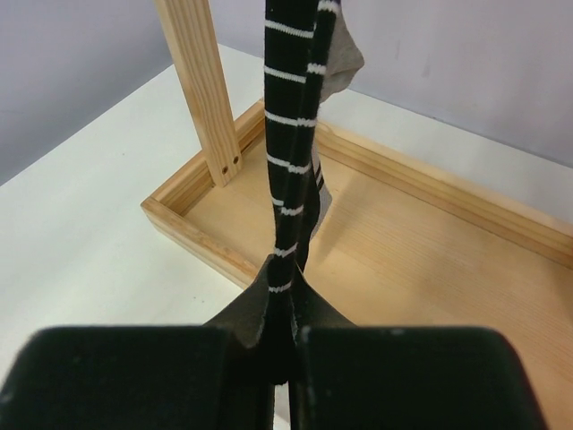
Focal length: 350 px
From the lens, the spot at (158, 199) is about 407 millimeters away.
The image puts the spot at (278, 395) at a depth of 82 millimeters.
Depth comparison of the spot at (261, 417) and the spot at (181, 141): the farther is the spot at (181, 141).
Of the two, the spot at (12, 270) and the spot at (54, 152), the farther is the spot at (54, 152).
